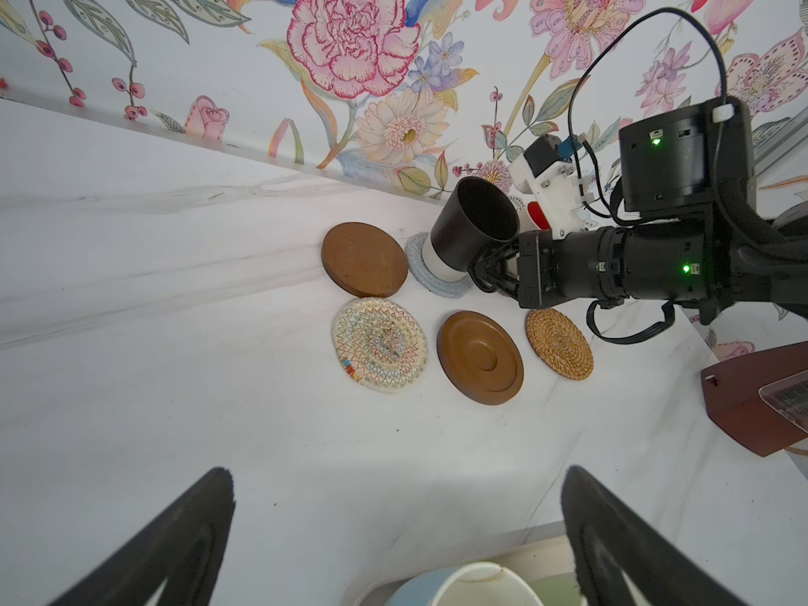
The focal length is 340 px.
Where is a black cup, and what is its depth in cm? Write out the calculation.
Location: (491, 217)
Edge pixels: (432, 247), (506, 195)
Size in the image = sqrt((506 - 432)^2 + (247 - 195)^2) = 90 px
Actual size: about 10.7 cm
Depth = focal length * actual size / size in the image = 340 * 10.7 / 90 = 40.4 cm
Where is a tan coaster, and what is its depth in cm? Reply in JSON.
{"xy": [559, 344], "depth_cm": 46.3}
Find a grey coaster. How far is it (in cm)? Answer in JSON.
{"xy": [448, 289], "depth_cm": 44.2}
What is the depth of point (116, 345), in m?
0.268
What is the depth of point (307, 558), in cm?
23.6
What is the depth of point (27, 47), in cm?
37.3
